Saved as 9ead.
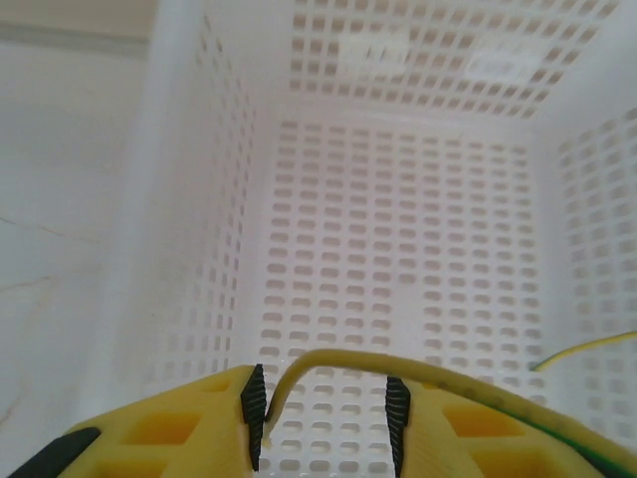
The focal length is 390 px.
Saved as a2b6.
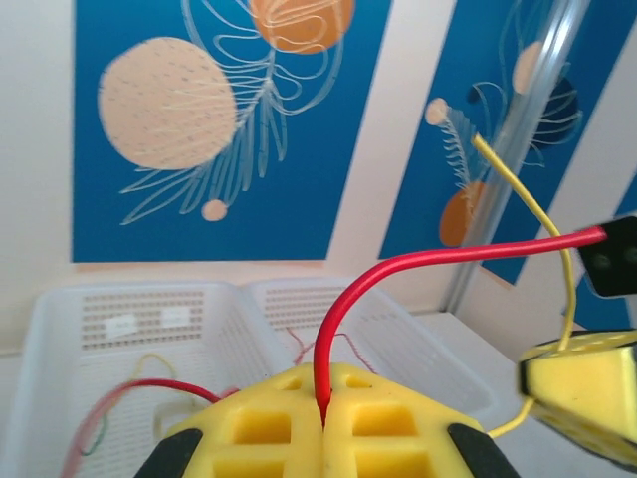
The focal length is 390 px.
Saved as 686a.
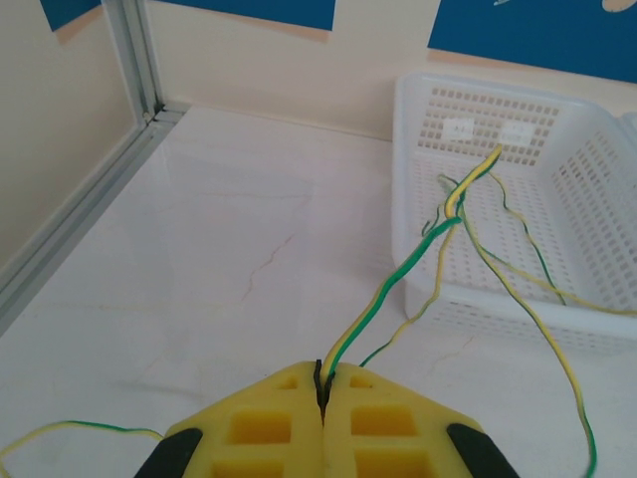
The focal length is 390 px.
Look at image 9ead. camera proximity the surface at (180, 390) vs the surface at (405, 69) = The surface at (180, 390)
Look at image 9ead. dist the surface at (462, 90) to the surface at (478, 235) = 9.2 centimetres
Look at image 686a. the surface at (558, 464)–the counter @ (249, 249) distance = 32.0 centimetres
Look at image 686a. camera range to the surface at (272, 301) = 36.6 centimetres
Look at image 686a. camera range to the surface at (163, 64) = 57.0 centimetres
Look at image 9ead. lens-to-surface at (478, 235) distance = 24.7 centimetres
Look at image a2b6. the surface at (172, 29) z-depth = 47.8 centimetres
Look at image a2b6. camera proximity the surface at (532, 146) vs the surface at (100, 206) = The surface at (100, 206)
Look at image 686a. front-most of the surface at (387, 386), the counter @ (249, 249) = The surface at (387, 386)
